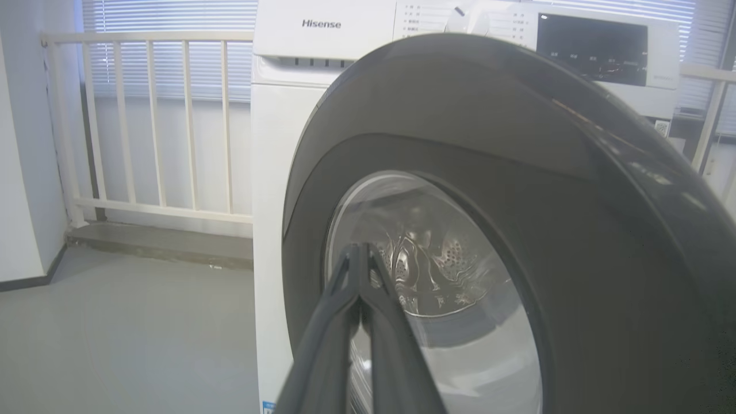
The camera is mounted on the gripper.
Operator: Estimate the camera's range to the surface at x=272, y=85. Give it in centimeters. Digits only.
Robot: 40.9
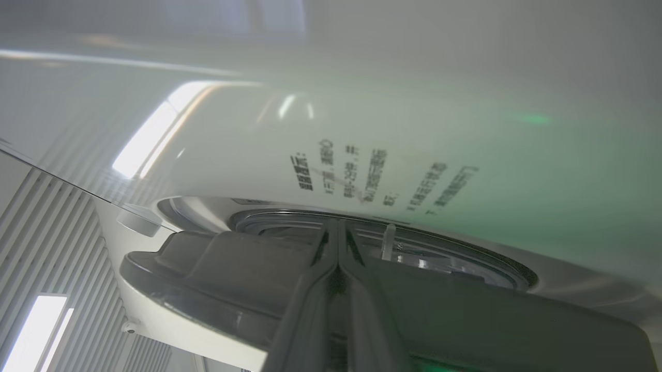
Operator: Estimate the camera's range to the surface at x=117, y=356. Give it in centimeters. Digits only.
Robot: 265.7
